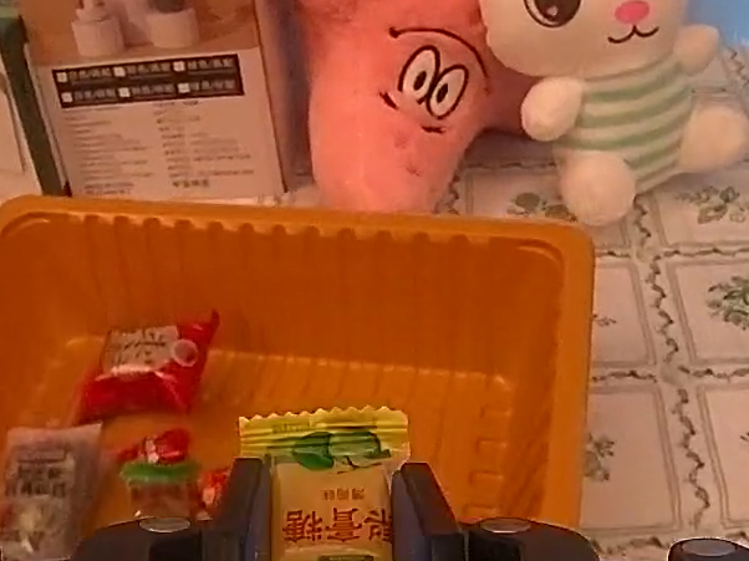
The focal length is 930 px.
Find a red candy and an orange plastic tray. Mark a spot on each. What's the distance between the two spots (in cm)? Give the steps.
Red candy: pixel (148, 370), depth ≈ 38.2 cm
Orange plastic tray: pixel (446, 320), depth ≈ 38.8 cm
Gap in the image plane ≈ 12.6 cm
Depth gap = 38.8 − 38.2 = 0.6 cm
Distance = √(gap in the image plane² + depth gap²) = √(12.6² + 0.6²) = 12.6 cm
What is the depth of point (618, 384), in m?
0.39
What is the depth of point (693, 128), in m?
0.47
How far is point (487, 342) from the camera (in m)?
0.39
